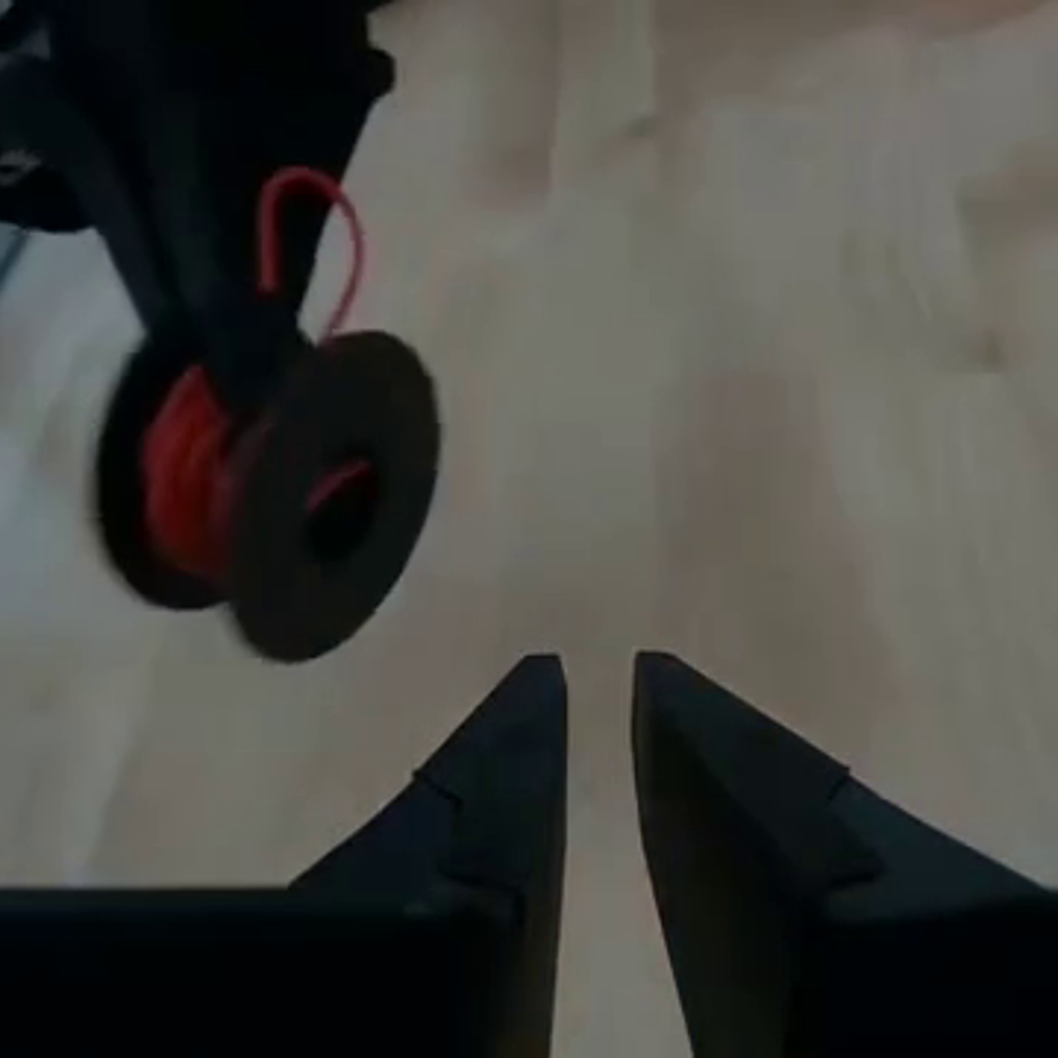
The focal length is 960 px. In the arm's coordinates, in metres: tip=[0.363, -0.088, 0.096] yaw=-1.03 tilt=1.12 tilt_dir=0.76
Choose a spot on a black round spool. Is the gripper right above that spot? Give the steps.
Black round spool: at (315, 571)
Going straight down, the gripper lands at: (782, 950)
Offset right in the picture ≈ -0.067 m
Offset up in the picture ≈ 0.063 m
Picture right, in the arm's axes = (cos(yaw), sin(yaw)) = (cos(-1.03), sin(-1.03)) = (0.515, -0.857)
Picture up, in the arm's axes = (-sin(yaw), cos(yaw)) = (0.857, 0.515)
Move = offset right × picture right + offset up × picture up = -0.067 × (0.515, -0.857) + 0.063 × (0.857, 0.515) = (0.019, 0.090) m
Goal = tip + move = (0.363, -0.088) + (0.019, 0.090) = (0.382, 0.002) m
Distance to move = √(0.019² + 0.090²) = 0.092 m
Lined up (within 0.02 m)? 0.092 ≥ 0.02, so no
